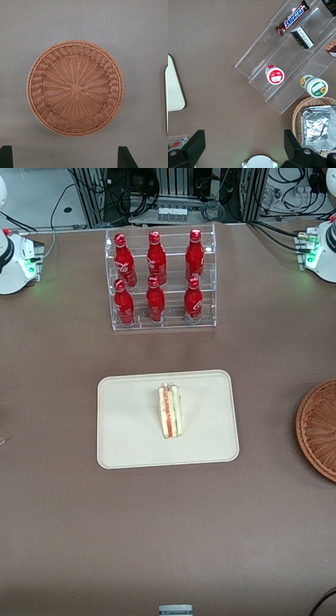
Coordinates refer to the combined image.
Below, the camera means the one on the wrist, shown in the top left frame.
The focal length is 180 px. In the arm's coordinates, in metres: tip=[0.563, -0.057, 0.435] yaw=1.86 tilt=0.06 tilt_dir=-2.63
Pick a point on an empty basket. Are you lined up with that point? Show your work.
Empty basket: at (75, 88)
Spot straight below the gripper: (77, 92)
Offset right in the picture ≈ -0.006 m
Offset up in the picture ≈ 0.014 m
Picture right, in the arm's axes = (cos(yaw), sin(yaw)) = (cos(1.86), sin(1.86)) = (-0.285, 0.958)
Picture up, in the arm's axes = (-sin(yaw), cos(yaw)) = (-0.958, -0.285)
Move = offset right × picture right + offset up × picture up = -0.006 × (-0.285, 0.958) + 0.014 × (-0.958, -0.285) = (-0.012, -0.010) m
Target = tip + move = (0.563, -0.057) + (-0.012, -0.010) = (0.551, -0.067) m
Length of the move = √((-0.012)² + (-0.010)²) = 0.016 m
Lined up (within 0.02 m)? 0.016 < 0.02, so yes
